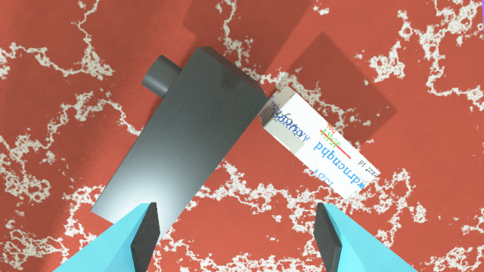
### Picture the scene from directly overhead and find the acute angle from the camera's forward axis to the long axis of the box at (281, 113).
approximately 43°

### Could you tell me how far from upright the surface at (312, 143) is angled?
approximately 90°

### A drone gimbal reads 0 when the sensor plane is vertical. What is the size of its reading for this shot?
approximately 71°

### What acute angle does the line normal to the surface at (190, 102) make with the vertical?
approximately 0°

